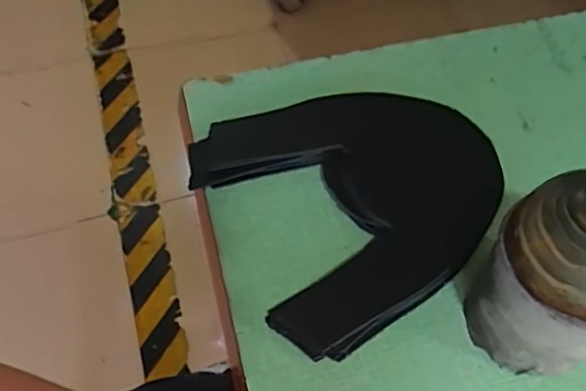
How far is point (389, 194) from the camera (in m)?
0.50
